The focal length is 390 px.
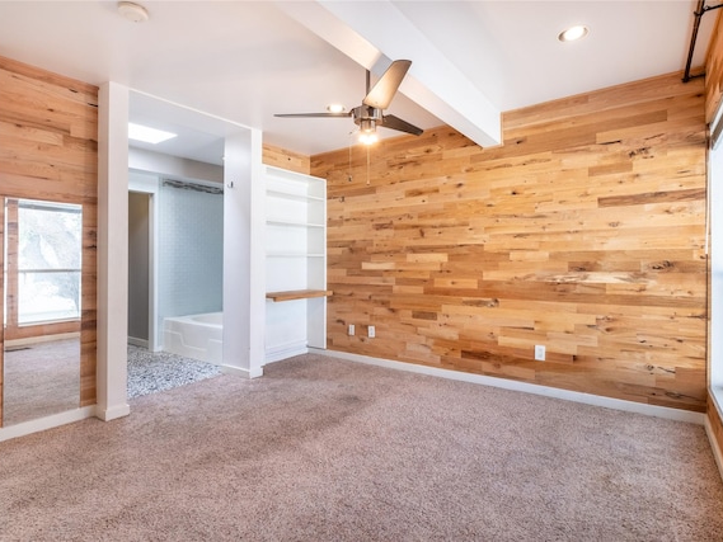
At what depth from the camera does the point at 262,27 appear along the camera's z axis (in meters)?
2.30

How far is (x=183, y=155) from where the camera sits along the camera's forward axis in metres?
5.25

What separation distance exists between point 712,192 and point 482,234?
66.4 inches

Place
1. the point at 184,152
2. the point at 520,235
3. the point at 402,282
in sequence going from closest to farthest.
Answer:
the point at 520,235
the point at 402,282
the point at 184,152

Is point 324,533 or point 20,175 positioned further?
point 20,175

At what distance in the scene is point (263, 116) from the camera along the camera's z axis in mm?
3717

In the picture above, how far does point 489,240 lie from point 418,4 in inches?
84.9

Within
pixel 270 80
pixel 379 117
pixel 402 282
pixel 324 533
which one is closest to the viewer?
pixel 324 533

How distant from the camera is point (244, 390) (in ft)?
12.0

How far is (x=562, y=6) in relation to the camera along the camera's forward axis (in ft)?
6.92

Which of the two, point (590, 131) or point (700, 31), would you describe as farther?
point (590, 131)

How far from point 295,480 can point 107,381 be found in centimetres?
178

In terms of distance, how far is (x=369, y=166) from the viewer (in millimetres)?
4570

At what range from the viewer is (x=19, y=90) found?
275cm

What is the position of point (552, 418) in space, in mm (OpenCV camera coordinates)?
(1438, 1111, 2925)

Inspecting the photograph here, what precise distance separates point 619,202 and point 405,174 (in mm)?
2046

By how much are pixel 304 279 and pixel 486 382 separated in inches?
101

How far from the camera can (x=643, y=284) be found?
2967 mm

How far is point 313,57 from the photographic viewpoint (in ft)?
8.63

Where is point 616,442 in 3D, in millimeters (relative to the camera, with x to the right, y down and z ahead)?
(1673, 1123, 2529)

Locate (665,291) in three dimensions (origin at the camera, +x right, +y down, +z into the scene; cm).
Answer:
(228, 15, 289)

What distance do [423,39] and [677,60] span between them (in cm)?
181

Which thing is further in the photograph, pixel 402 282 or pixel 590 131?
pixel 402 282
